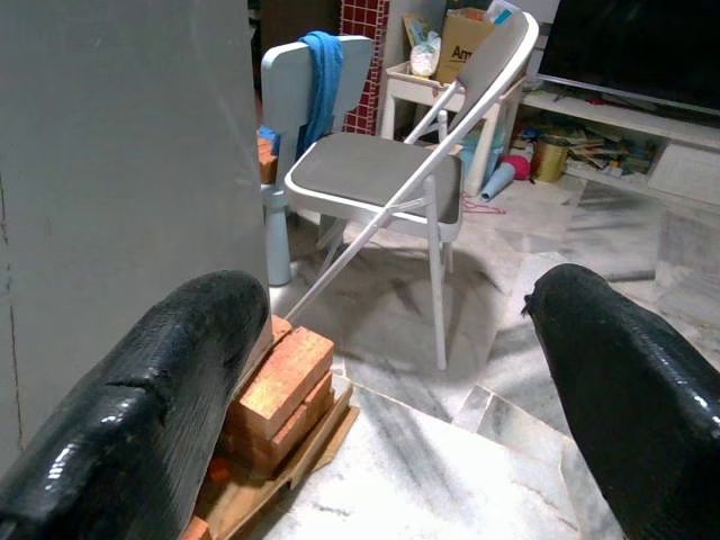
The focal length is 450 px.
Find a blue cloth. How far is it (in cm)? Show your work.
Position in the image: (326, 47)
Edges: (319, 139), (321, 32)
Size in pixels = √((321 − 319)² + (139 − 32)²) = 107 px
True size ≈ 23.5 cm
Distance = focal length × true size / size in pixels = 450 × 23.5 / 107 = 98.8 cm
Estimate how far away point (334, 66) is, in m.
1.008
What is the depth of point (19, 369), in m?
0.361
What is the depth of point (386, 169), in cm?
99.8
